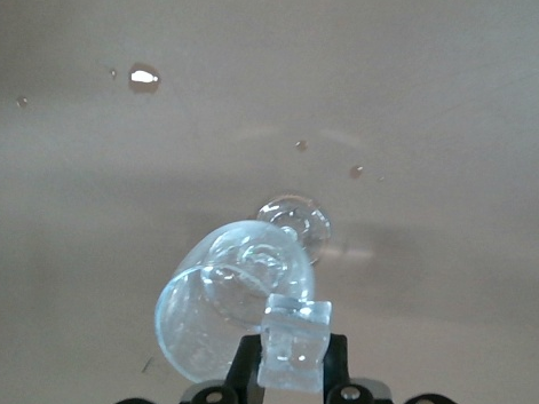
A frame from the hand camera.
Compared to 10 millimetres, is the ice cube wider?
yes
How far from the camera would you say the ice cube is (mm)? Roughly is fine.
roughly 144 millimetres
